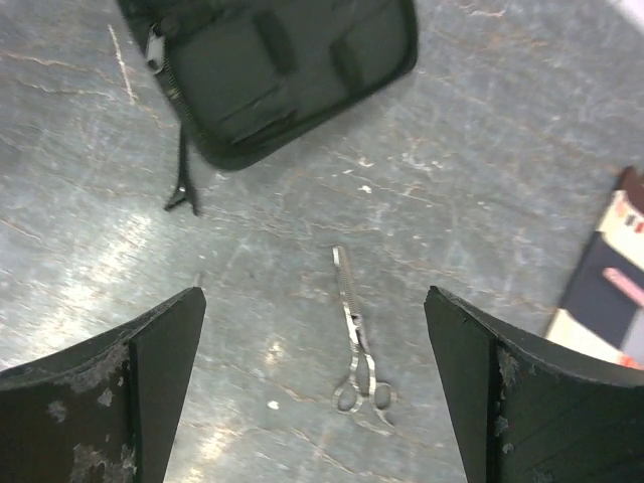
In this frame rotated by 180 degrees, is the scissors seen at (358, 341) to the left or right of the black pouch seen at (252, 72)?
left
If you packed items into a bag while scanning the picture left to right, would the scissors seen at (358, 341) go in after the thin black clip seen at (184, 193)?
yes
Is the thin black clip seen at (184, 193) lost if only the left half of the frame is kept?
no
